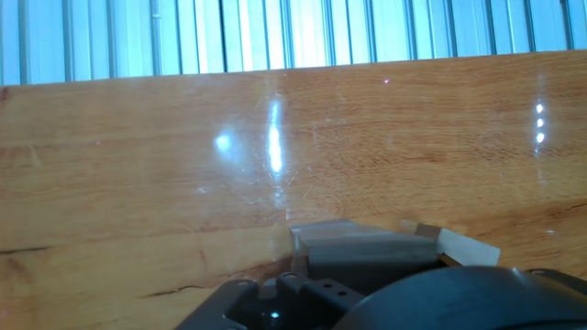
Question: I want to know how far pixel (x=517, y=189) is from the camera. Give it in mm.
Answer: I'd estimate 449 millimeters.

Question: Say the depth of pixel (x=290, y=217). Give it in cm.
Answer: Approximately 43.2 centimeters.

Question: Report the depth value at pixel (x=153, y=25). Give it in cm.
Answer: Close to 44.1 centimeters.

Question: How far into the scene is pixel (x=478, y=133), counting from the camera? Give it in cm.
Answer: That's 45.1 centimeters.

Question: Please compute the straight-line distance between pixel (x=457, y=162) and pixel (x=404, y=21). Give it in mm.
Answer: That's roughly 165 millimeters.

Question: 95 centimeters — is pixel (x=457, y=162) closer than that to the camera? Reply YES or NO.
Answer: YES

